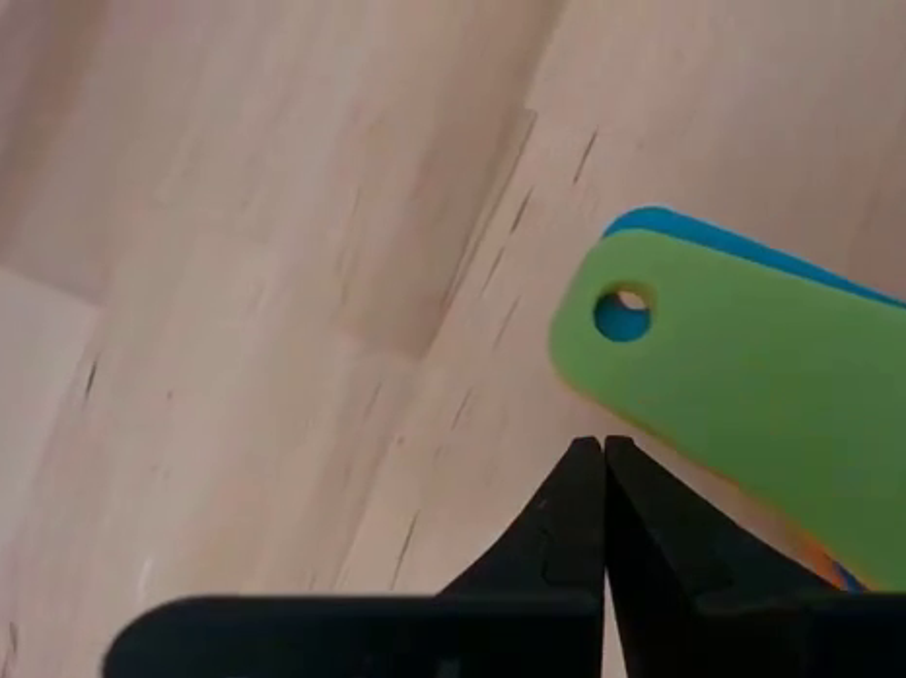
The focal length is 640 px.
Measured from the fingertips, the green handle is 3.8 cm away.
